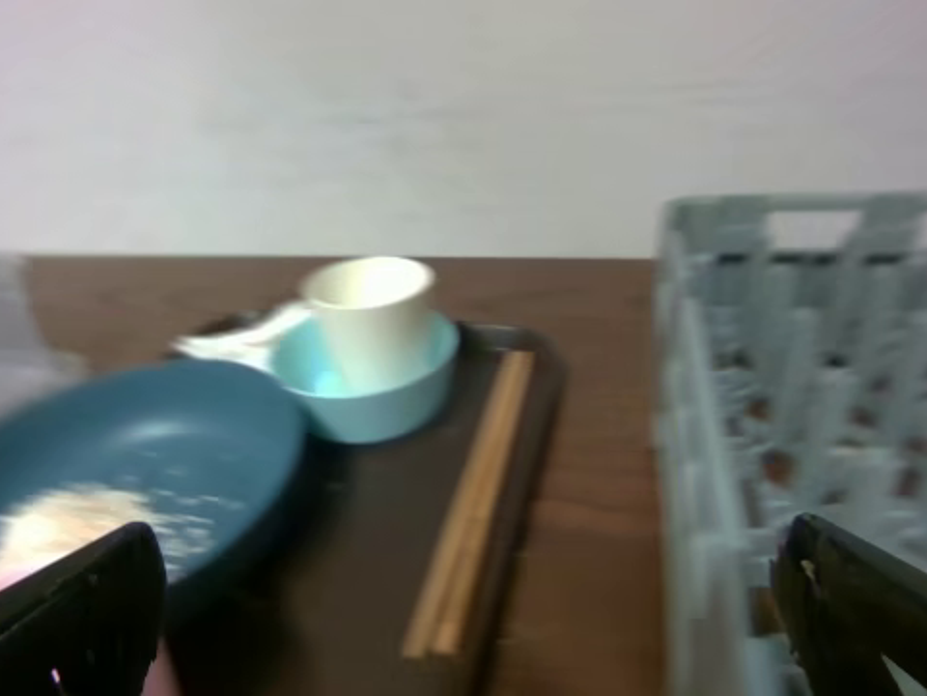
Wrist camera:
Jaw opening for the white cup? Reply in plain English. Looks like 0.065 metres.
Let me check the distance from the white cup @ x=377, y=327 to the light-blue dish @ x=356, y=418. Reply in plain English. They're about 0.055 metres apart.
